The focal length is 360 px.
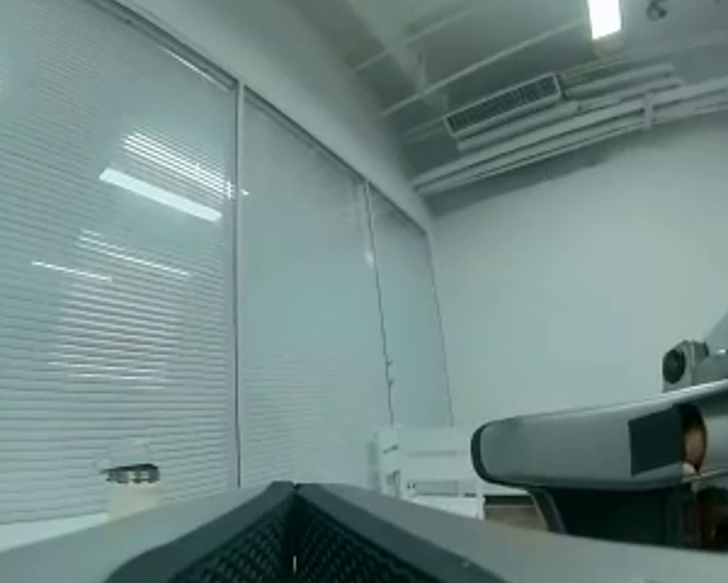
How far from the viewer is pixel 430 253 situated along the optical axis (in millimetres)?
3362

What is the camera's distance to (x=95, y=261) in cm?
81.1

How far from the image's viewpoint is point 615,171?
9.366 ft

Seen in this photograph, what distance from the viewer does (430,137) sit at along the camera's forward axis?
3.400 meters

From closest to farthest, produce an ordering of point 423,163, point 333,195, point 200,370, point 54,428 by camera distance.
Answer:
point 54,428 < point 200,370 < point 333,195 < point 423,163

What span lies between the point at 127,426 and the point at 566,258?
3.169 metres

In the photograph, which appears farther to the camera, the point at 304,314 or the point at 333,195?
the point at 333,195

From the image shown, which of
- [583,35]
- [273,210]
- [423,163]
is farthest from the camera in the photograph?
[423,163]

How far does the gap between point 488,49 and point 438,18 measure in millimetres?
526

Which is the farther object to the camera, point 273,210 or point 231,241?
point 273,210

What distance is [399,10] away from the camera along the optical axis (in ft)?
7.506

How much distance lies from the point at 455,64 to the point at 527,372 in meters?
2.517

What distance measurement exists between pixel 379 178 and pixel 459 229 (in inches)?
41.96

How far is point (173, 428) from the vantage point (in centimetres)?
91.0

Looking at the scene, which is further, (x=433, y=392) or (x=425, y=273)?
(x=425, y=273)

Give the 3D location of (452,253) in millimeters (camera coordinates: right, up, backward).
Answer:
(803, 340, -3345)

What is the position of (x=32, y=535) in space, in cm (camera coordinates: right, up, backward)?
(-65.1, -50.8, -46.0)

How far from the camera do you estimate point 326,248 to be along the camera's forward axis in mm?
1838

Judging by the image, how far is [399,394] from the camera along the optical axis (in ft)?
7.197

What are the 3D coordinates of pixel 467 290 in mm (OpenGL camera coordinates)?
(896, 13, -3207)

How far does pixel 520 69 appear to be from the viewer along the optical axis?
9.193 feet

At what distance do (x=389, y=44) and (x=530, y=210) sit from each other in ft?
5.816

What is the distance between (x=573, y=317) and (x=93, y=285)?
122.10 inches
